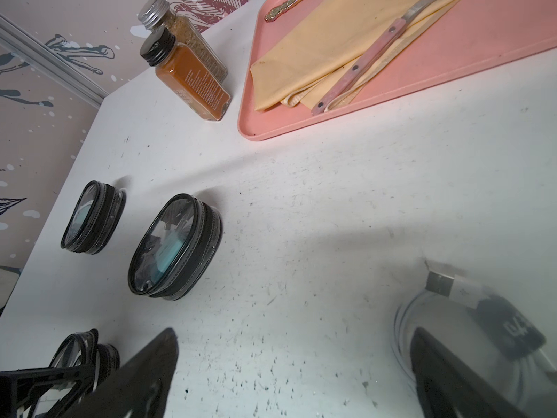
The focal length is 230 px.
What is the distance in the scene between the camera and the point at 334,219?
19.6 centimetres

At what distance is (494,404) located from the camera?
0.057 m

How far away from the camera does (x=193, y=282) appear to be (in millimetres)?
251

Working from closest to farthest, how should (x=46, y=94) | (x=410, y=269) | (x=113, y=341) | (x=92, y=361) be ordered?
1. (x=410, y=269)
2. (x=92, y=361)
3. (x=113, y=341)
4. (x=46, y=94)

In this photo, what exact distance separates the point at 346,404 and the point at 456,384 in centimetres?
10.5

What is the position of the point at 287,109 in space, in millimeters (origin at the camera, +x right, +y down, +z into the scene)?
(11, -107, 270)

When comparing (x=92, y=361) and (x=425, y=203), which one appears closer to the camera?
(x=425, y=203)

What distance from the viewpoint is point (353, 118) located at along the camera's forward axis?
22.2cm

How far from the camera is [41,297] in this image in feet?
1.388

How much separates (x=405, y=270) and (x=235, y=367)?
151 millimetres

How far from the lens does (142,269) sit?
248mm

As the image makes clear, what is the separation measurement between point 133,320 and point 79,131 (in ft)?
2.085

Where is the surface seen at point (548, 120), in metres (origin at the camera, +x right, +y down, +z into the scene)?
(0.178, -0.054, 0.141)

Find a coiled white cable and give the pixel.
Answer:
(468,307)

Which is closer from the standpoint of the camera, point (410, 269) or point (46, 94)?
point (410, 269)

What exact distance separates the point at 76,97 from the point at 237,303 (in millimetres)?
791

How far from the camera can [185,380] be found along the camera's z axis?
21.5 cm

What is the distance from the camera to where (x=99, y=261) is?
1.214ft
